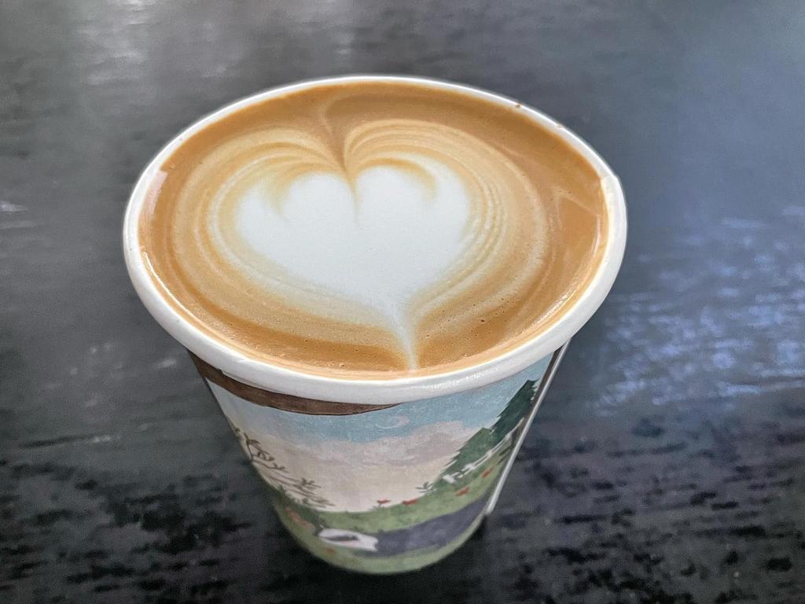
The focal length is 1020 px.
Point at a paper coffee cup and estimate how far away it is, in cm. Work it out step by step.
Location: (380, 430)
Opposite edges: (228, 418), (545, 390)
Span in the image = √((545 − 228)² + (418 − 390)²) = 318 px
Actual span ≈ 6.1 cm
Distance from the camera = focal length × actual span ÷ span in the image = 1020 × 6.1 ÷ 318 = 19.6 cm
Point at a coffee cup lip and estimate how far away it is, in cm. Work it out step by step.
Location: (376, 384)
Opposite edges: (135, 289), (618, 268)
Span in the image = √((618 − 135)² + (289 − 268)²) = 483 px
Actual span ≈ 8.4 cm
Distance from the camera = focal length × actual span ÷ span in the image = 1020 × 8.4 ÷ 483 = 17.7 cm
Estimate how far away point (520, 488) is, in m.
0.27
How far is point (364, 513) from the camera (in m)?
0.21
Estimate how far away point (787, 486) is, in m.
0.27
